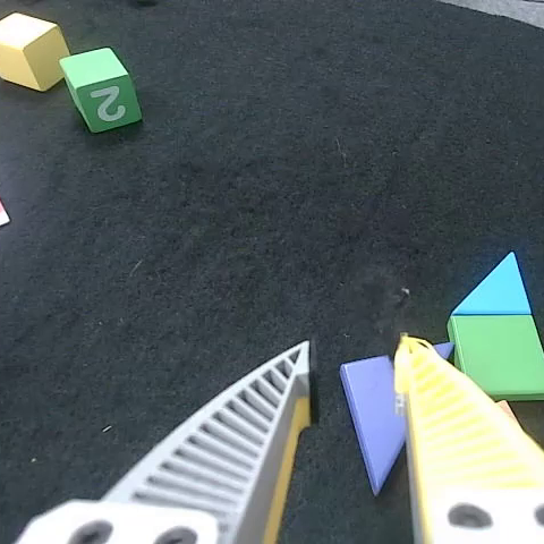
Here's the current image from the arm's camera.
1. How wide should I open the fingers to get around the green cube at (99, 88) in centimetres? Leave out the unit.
3.1
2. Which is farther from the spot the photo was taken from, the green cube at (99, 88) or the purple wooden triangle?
green cube
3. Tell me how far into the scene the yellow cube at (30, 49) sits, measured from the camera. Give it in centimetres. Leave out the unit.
26.7
